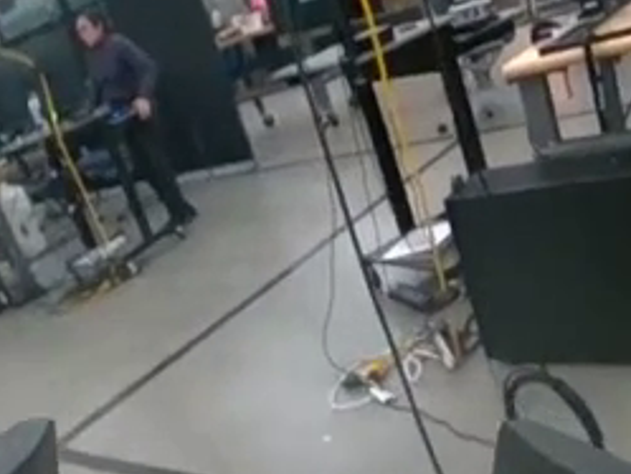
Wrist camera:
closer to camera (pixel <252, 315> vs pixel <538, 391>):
Pixel <538, 391>.
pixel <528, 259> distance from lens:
2.4 m.
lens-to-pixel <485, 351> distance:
2.6 m.
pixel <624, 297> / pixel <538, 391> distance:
0.3 m.
